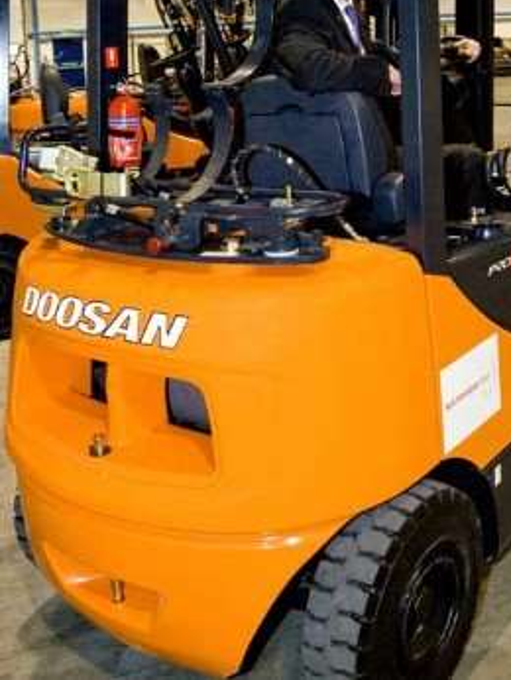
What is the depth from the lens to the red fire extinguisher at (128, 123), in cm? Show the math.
Edge pixels: (125, 86), (125, 171)
Actual size parallel to the image plane ~ 23.4 cm
Size in the image = 171 - 86 = 85 px
Focal length ~ 1030 px
Distance from the camera = focal length * actual size / size in the image = 1030 * 23.4 / 85 = 283.6 cm
